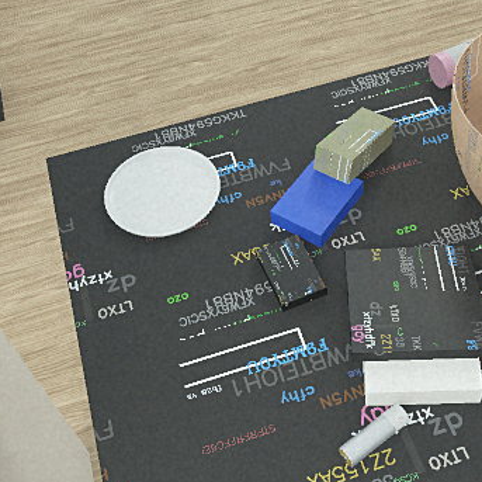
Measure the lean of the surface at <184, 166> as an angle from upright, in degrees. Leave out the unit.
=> 89
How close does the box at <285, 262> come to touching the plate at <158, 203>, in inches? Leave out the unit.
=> 3.2
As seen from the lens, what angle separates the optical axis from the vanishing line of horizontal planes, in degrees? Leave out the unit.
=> 53
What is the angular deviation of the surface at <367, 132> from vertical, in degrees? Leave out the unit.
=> 75
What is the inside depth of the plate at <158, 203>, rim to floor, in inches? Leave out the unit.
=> 0.3
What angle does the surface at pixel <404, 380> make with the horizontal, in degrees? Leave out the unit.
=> 0
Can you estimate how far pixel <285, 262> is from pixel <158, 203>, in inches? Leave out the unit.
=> 7.2
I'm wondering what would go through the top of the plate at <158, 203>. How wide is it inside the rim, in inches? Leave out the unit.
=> 5.2
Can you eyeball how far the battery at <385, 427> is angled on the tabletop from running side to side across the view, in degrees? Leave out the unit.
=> 35
